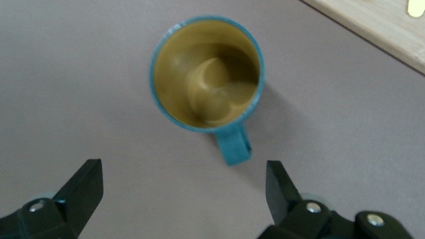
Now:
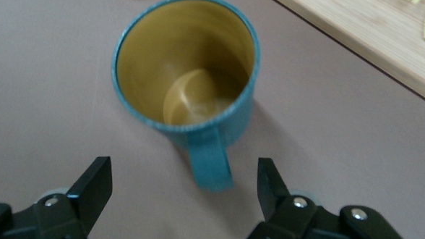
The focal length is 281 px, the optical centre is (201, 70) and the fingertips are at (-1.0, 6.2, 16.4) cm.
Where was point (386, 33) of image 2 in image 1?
[374, 10]
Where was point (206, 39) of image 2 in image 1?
[216, 40]
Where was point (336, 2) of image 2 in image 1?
out of view
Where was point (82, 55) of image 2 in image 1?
[109, 55]
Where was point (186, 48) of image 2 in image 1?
[201, 48]
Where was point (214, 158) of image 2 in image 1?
[237, 143]
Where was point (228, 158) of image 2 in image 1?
[246, 133]
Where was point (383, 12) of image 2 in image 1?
out of view
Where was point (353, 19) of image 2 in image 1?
out of view
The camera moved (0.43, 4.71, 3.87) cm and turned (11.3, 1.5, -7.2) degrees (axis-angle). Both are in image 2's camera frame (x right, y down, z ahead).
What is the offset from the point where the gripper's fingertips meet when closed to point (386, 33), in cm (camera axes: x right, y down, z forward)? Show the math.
In image 1: (374, 10)
Lens distortion: small
Corrected for the turn = (374, 10) rotated by (-11.3, -1.5, 7.2) degrees = (364, 88)
Parallax in y = 88 - 33 = 55 px
Pixels from centre = 88 - 70 = 18 px
Depth = (focal length * move down - pixels from centre * move ahead) / parallax = (281 * 4.71 - 18 * 3.87) / 55 = (1323.51 - 69.66) / 55 = 1253.85 / 55 = 22.8 cm
Right of the camera ~ 15.2 cm
Down from the camera ~ -3.0 cm
From the fingertips = (right, down, depth) - fingertips = (15.2, -3.0, 22.8) - (-1.0, 6.2, 16.4) = (16.2, -9.2, 6.4) cm
Between the fingers? no
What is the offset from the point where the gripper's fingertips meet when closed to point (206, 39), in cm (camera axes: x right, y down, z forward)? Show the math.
In image 1: (216, 40)
Lens distortion: small
Corrected for the turn = (216, 40) rotated by (-11.3, -1.5, 7.2) degrees = (209, 97)
Parallax in y = 97 - 39 = 58 px
Pixels from centre = 97 - 70 = 27 px
Depth = (focal length * move down - pixels from centre * move ahead) / parallax = (281 * 4.71 - 27 * 3.87) / 58 = (1323.51 - 104.49) / 58 = 1219.02 / 58 = 21.0 cm
Right of the camera = (x - centre x) * depth / focal length = (206 - 201) * 21.0 / 281 = 0.4 cm
Down from the camera = (y - centre y) * depth / focal length = (39 - 70) * 21.0 / 281 = -2.3 cm
From the fingertips = (right, down, depth) - fingertips = (0.4, -2.3, 21.0) - (-1.0, 6.2, 16.4) = (1.4, -8.5, 4.6) cm
Between the fingers? no
